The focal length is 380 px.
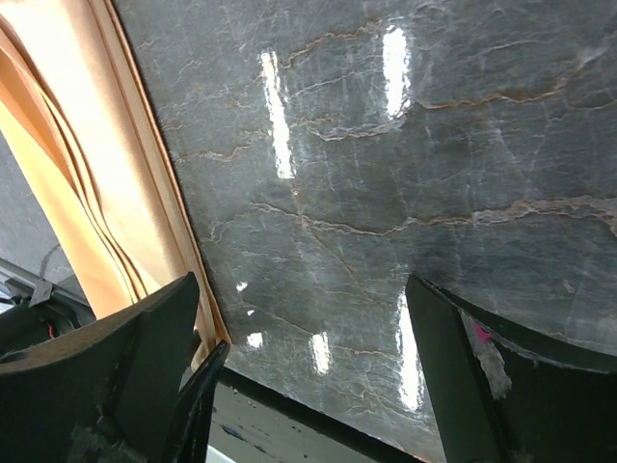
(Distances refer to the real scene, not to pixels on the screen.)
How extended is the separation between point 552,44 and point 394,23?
4.3 cm

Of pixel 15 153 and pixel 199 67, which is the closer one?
pixel 199 67

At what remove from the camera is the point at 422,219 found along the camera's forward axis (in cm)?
13.7

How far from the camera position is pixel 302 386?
0.775 ft

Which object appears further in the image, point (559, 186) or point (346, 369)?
point (346, 369)

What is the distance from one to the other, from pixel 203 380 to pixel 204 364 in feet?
0.035

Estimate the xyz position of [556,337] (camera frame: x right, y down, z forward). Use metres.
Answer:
(0.087, 0.036, 0.129)

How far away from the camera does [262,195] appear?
177 millimetres

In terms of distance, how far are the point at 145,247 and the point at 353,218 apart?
14.7cm

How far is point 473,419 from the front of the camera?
0.305 ft

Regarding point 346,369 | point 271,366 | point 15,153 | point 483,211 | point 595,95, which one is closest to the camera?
point 595,95

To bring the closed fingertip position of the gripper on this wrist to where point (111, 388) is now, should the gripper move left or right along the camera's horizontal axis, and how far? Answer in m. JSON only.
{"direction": "left", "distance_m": 0.042}

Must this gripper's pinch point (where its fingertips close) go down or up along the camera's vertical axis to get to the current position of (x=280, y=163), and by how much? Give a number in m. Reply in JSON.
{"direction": "up", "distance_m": 0.050}

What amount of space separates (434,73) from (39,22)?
197mm

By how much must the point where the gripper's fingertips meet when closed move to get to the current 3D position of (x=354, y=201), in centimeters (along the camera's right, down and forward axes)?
(2.1, -3.3, 0.1)

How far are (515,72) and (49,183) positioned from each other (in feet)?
0.982

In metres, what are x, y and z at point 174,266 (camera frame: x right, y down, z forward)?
(-0.079, 0.020, 0.225)

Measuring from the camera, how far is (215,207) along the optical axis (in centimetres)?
20.2

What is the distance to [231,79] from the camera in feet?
0.511

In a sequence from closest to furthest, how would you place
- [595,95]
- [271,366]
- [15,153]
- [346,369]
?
[595,95] < [346,369] < [271,366] < [15,153]

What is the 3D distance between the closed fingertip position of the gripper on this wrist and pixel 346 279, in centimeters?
3.1

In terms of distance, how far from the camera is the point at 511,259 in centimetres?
12.5

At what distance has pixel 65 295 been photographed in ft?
1.444

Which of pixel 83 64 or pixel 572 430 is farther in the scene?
pixel 83 64

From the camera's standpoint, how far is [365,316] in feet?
0.579

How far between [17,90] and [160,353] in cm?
21.9

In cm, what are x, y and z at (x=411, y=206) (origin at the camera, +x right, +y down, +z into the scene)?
(3.8, -0.9, 13.7)
